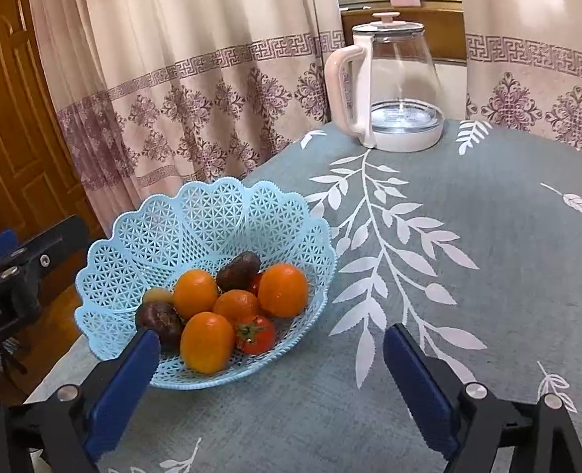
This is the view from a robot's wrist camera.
Does the pink handle at pixel 339,88 appear deeper in the image than the red tomato at pixel 256,333? Answer: yes
By how much does the camera's distance to pixel 48,302 exceed its distance to the light blue lattice basket at pixel 214,219? Answer: roughly 105.8 cm
Can you see whether pixel 379,261 or pixel 413,204 is farther from the camera? Answer: pixel 413,204
Pixel 248,40: less than 100 cm from camera? Answer: yes
